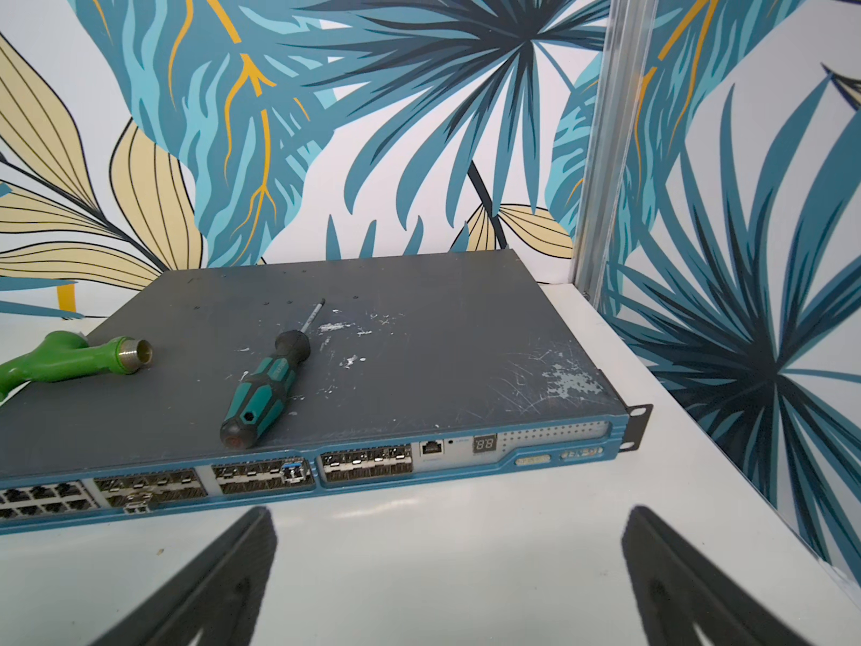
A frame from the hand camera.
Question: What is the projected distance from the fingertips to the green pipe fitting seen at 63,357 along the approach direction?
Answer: Roughly 0.167 meters.

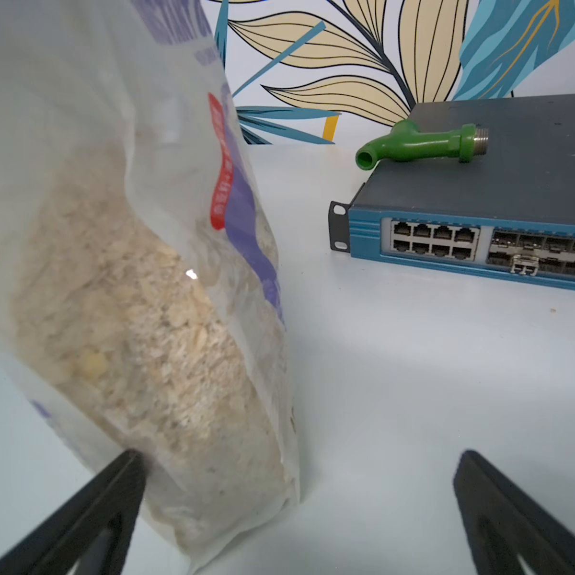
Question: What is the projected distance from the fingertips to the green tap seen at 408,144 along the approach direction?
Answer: Roughly 0.244 meters.

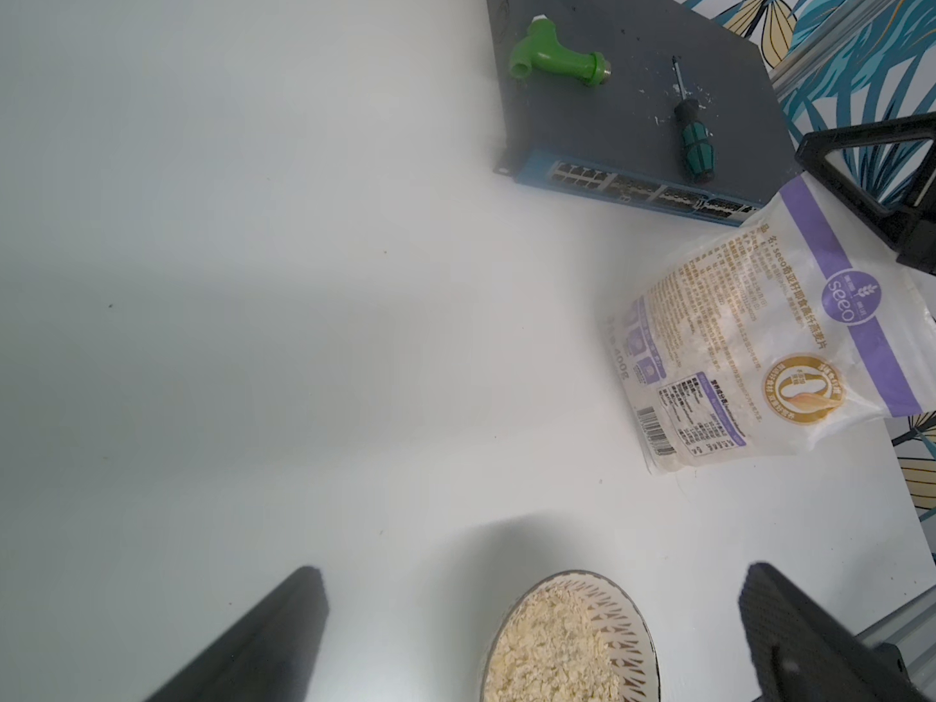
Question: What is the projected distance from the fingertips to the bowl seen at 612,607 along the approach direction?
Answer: Roughly 0.105 meters.

